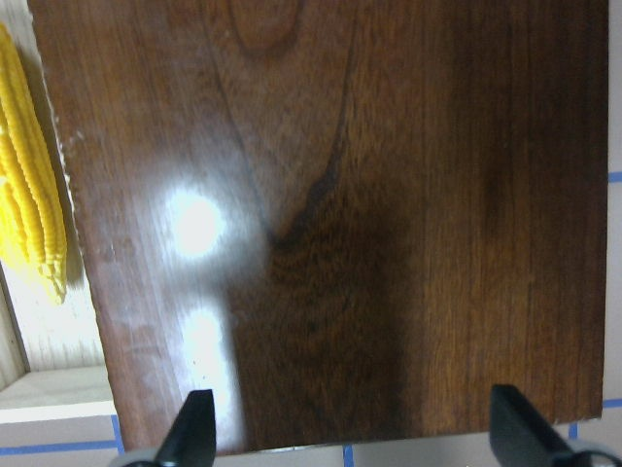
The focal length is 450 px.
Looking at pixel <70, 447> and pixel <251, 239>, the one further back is pixel <70, 447>.
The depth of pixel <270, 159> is 214 mm.
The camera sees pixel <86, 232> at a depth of 220 mm.
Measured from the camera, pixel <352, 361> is 237 mm away.
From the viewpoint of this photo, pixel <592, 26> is 203 mm away.
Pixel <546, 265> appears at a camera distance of 227 mm.
